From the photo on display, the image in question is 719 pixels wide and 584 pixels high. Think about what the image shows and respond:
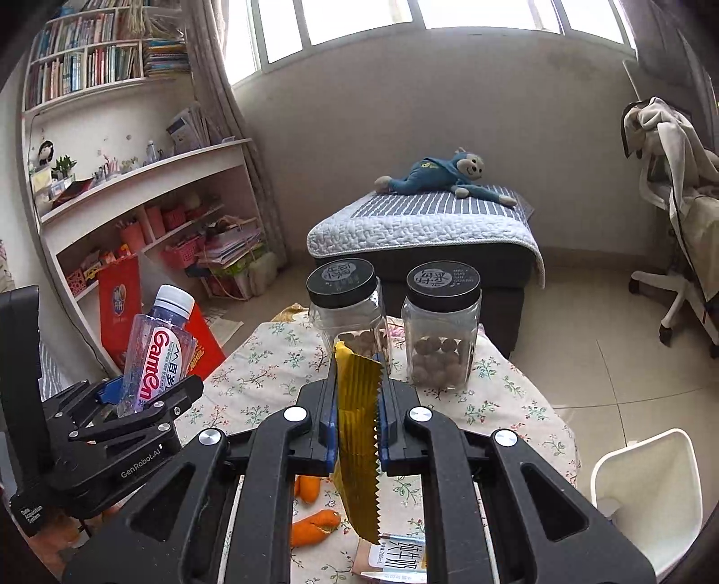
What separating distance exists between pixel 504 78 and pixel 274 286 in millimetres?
1399

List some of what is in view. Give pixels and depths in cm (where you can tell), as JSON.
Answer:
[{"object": "tilted bottle", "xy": [157, 351], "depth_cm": 13.9}, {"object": "jars", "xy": [440, 324], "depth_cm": 30.8}, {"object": "small white carton", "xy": [395, 557]}, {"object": "yellow wrapper", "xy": [359, 431], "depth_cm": 8.5}, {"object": "white plastic bin", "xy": [647, 485]}]

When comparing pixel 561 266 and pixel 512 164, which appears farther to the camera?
pixel 561 266

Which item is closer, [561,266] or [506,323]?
[506,323]

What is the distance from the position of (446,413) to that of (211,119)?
58.65 inches

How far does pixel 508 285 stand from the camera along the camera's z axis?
55.5cm

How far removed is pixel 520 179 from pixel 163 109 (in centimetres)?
176.5

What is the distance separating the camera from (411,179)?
818 millimetres

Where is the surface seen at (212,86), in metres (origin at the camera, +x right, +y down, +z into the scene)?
(-0.700, -0.978, 0.896)

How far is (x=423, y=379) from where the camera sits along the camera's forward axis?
37.1cm

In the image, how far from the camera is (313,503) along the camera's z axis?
0.828 ft

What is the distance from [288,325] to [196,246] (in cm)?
94.8

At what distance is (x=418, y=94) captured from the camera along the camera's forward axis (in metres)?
0.870

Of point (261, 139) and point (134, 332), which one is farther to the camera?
point (261, 139)

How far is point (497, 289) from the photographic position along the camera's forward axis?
57.4 cm

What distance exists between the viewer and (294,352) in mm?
485

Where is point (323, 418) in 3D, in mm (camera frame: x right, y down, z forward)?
(-11, 38, 78)

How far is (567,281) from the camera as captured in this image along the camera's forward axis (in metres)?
0.914
